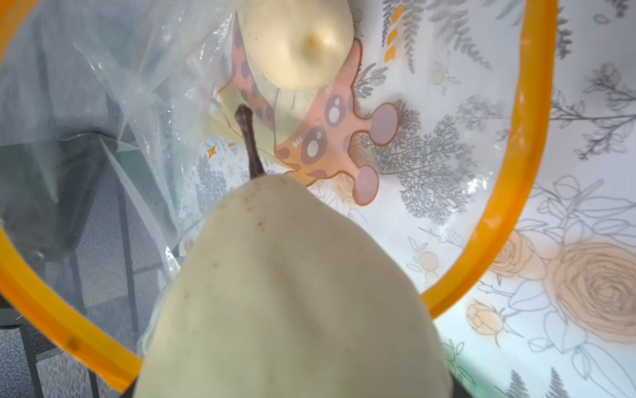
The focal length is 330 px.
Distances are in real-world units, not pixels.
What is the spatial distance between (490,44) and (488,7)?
0.017 metres

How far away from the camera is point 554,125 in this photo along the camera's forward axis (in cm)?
14.9

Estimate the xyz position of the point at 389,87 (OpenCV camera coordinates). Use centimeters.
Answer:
(4.5, -6.6, 20.8)

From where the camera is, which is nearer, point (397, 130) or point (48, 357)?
point (397, 130)

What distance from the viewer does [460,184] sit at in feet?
0.609

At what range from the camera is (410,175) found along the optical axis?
0.208 m

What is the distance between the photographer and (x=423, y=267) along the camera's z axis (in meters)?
0.214

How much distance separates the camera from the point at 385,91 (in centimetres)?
21.0

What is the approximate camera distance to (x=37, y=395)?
2.079ft

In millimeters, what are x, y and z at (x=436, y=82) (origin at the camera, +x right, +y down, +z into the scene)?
(65, -61, 185)

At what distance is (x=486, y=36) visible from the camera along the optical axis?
16.1 cm

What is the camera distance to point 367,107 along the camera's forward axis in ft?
0.732

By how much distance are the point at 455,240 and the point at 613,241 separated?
0.217 ft

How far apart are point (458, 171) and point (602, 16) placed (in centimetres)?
8.2

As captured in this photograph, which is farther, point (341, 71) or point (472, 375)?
point (341, 71)

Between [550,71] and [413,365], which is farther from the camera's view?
[550,71]

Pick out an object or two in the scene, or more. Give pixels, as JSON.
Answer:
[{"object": "pale pear", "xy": [288, 323]}]

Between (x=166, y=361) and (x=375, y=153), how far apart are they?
18.3cm
